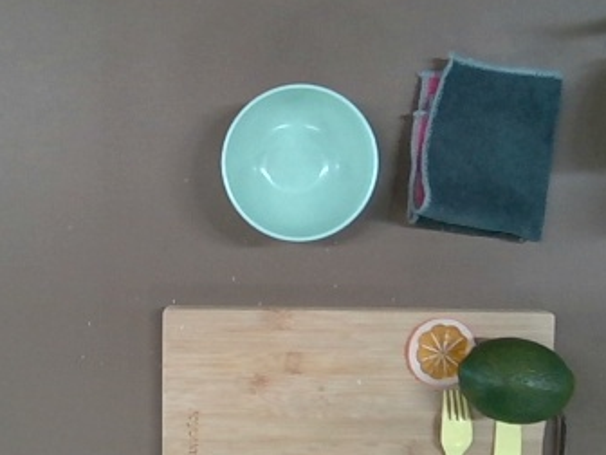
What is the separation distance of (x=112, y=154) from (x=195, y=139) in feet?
0.23

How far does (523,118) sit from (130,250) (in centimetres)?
34.2

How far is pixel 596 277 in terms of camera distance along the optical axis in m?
0.62

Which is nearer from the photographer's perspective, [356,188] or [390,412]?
[356,188]

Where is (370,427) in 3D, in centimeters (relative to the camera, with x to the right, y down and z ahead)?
(5.6, 16.8, 59.9)

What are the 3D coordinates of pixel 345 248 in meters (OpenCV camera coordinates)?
(0.034, 0.017, 0.599)

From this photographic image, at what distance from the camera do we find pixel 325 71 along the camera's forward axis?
23.06 inches

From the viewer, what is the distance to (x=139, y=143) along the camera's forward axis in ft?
1.88

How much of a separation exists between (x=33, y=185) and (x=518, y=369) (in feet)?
1.36

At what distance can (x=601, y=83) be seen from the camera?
2.004ft

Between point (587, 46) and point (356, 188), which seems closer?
point (356, 188)

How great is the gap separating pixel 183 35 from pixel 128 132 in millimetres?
92

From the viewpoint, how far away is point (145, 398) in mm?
591

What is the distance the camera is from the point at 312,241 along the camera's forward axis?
595 mm

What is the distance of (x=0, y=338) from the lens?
1.883ft

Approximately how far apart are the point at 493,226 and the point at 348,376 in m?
0.17

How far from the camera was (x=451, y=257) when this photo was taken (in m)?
0.61

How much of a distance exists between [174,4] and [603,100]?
1.199 feet

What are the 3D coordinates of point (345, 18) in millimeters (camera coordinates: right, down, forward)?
(34, -172, 584)

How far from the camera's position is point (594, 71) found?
1.999 feet
